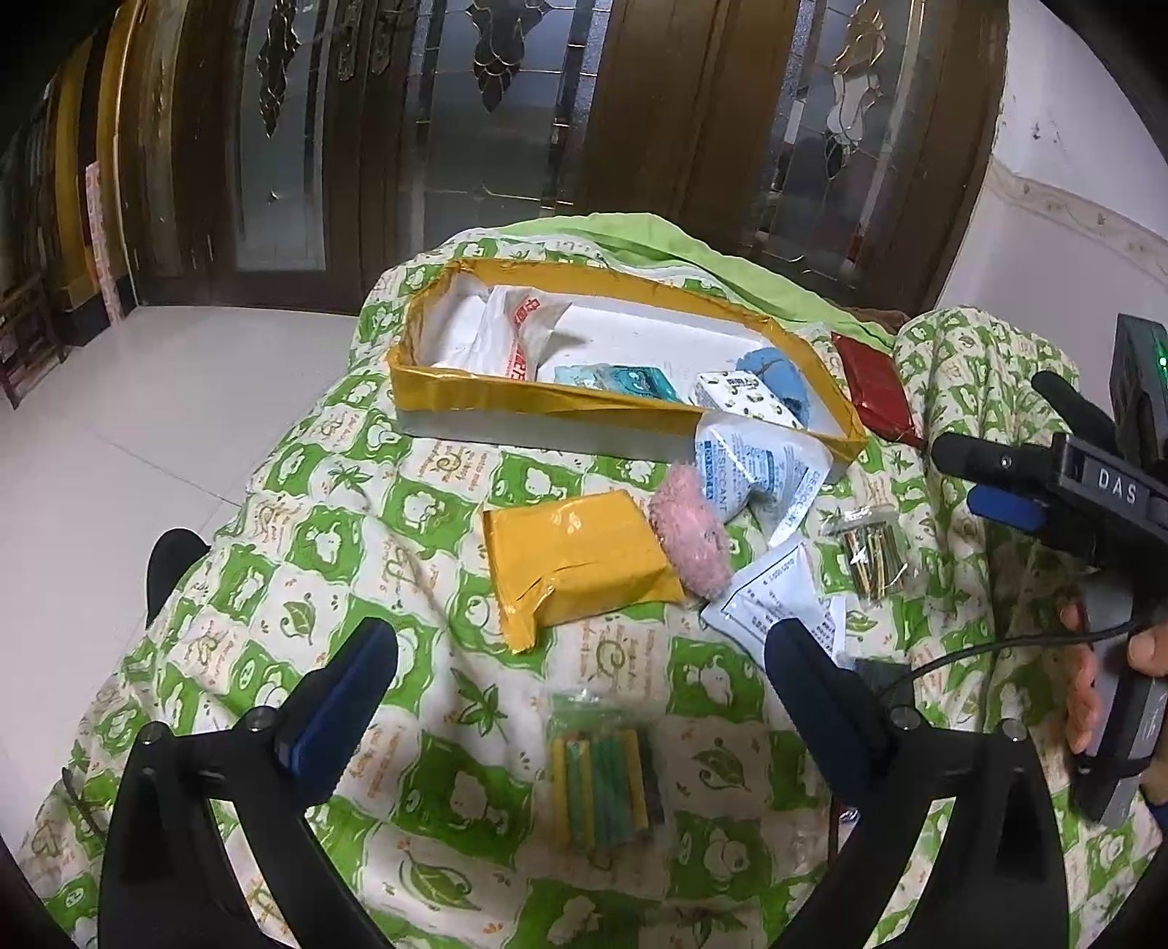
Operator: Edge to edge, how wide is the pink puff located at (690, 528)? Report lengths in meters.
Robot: Somewhere near 0.027m.
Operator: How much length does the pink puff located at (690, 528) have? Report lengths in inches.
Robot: 2.2in.
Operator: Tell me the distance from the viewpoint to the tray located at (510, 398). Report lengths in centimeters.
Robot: The tray located at (510, 398) sits about 21.7cm away.
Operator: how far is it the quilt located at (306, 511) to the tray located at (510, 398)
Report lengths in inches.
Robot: Approximately 4.7in.
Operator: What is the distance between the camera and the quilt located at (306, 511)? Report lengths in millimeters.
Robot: 197mm.
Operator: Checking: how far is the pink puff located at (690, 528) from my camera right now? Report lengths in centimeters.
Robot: The depth is 18.3cm.
